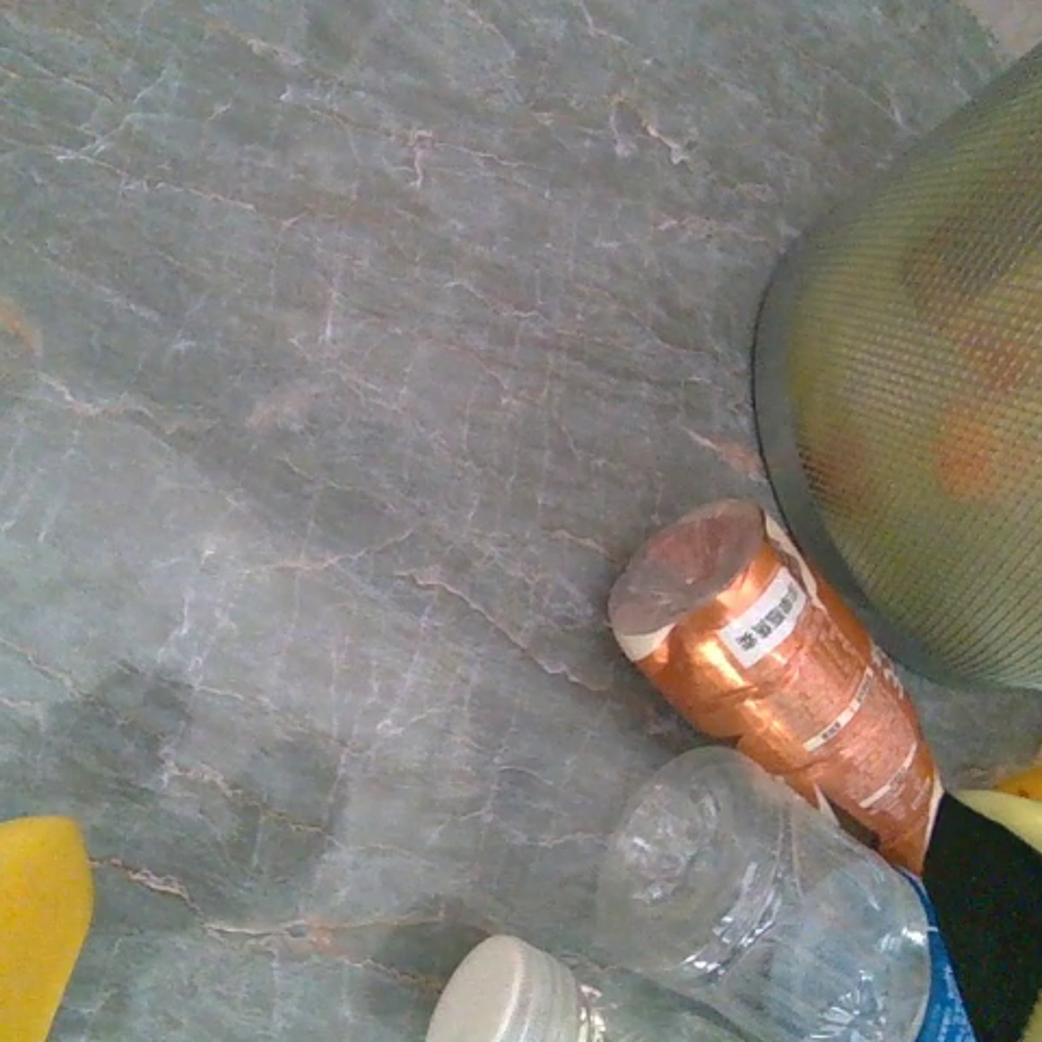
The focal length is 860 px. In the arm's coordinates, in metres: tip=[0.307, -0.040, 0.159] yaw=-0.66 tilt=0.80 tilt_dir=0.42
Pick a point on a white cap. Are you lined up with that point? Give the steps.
White cap: pixel (504, 997)
Going straight down, the gripper lands at: (264, 776)
Offset right in the picture ~ 0.051 m
Offset up in the picture ~ -0.050 m
Picture right, in the arm's axes = (cos(yaw), sin(yaw)) = (cos(-0.66), sin(-0.66)) = (0.790, -0.613)
Picture up, in the arm's axes = (-sin(yaw), cos(yaw)) = (0.613, 0.790)
Move = offset right * picture right + offset up * picture up = 0.051 * (0.790, -0.613) + (-0.050) * (0.613, 0.790) = (0.010, -0.071) m
New position = tip + move = (0.307, -0.040) + (0.010, -0.071) = (0.317, -0.111) m
Length of the move = sqrt(0.010**2 + (-0.071)**2) = 0.072 m
Lined up (within 0.02 m)? 0.072 >= 0.02, so no
